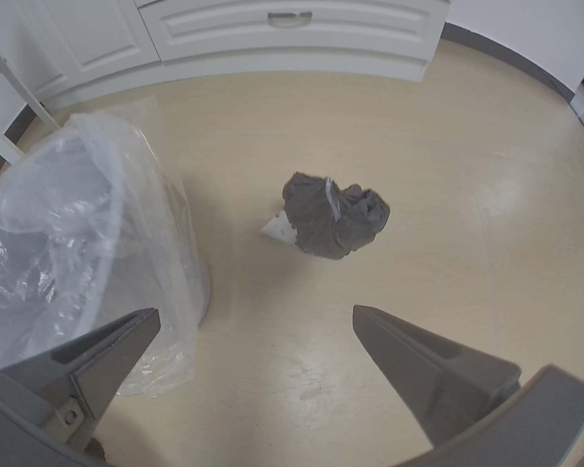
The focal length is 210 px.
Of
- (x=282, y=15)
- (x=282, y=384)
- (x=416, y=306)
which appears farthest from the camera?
(x=282, y=15)

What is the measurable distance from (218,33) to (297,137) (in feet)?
1.23

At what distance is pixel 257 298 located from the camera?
1.026 feet

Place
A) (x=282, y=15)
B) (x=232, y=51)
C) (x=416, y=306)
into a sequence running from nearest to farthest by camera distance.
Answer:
(x=416, y=306)
(x=282, y=15)
(x=232, y=51)

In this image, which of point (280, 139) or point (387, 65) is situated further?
point (387, 65)

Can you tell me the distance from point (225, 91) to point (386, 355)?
0.64 m

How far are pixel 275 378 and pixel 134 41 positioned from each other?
877 mm

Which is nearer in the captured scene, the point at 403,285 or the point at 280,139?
the point at 403,285

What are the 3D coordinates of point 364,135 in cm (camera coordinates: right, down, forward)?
(16.4, -20.7, 43.0)

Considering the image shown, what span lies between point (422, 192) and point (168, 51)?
0.76 metres

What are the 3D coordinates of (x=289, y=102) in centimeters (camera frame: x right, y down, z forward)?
(0.3, -32.1, 46.7)

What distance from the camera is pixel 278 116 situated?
0.45 metres

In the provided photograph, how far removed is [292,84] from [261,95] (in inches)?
3.74

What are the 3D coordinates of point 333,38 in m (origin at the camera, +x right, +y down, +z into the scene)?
(0.132, -0.488, 0.414)

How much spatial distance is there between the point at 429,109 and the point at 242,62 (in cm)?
54.3

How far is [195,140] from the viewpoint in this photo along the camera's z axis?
42.2 cm

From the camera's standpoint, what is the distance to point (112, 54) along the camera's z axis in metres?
0.37

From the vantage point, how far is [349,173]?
1.289 ft

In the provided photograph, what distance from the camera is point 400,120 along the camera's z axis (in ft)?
1.48

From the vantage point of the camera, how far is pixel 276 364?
0.28 meters

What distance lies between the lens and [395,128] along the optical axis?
44.0 cm

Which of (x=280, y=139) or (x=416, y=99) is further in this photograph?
(x=416, y=99)

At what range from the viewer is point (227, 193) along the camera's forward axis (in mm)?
374
